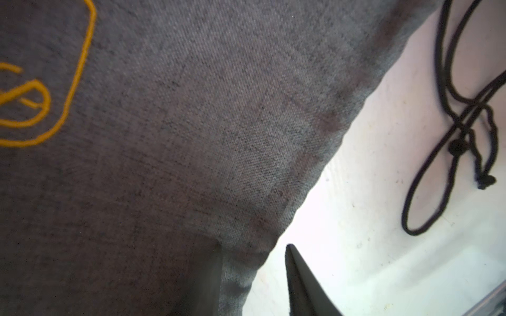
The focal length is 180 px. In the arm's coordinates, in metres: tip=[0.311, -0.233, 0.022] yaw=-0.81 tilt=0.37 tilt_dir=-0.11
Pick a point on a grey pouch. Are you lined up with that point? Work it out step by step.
Grey pouch: pixel (191, 122)
Where the gripper would land: (252, 250)
Error right in the picture ≈ -0.026 m
Error up in the picture ≈ 0.067 m
Picture right, in the arm's axes = (cos(yaw), sin(yaw)) = (cos(-0.81), sin(-0.81)) = (0.689, -0.724)
Picture up, in the arm's axes = (-sin(yaw), cos(yaw)) = (0.724, 0.689)
Move = error right × picture right + error up × picture up = -0.026 × (0.689, -0.724) + 0.067 × (0.724, 0.689) = (0.031, 0.065) m
Goal = tip + move = (0.311, -0.233) + (0.031, 0.065) = (0.342, -0.168) m
Length of the move = √(0.031² + 0.065²) = 0.072 m
Lined up (within 0.02 m)? 0.072 ≥ 0.02, so no
